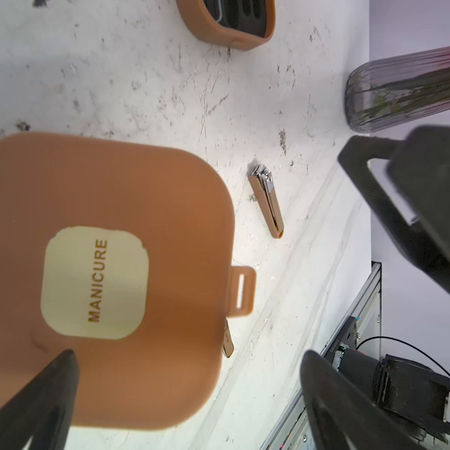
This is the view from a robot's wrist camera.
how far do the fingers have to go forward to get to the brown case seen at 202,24 17 centimetres
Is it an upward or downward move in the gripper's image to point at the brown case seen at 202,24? up
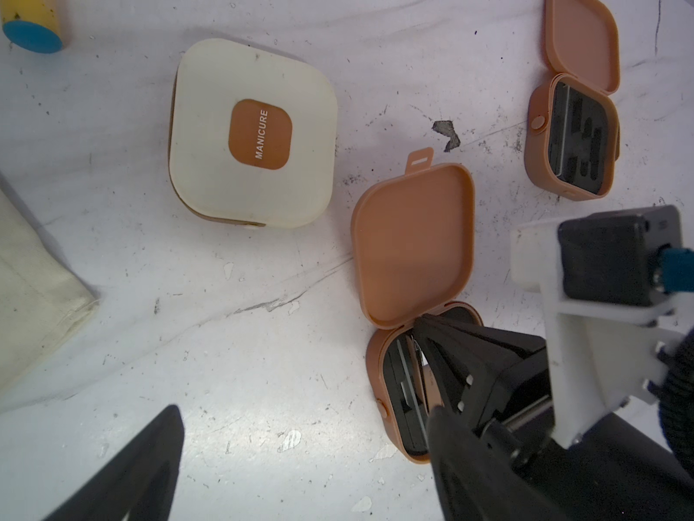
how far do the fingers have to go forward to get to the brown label 15 centimetres
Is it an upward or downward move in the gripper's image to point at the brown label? up
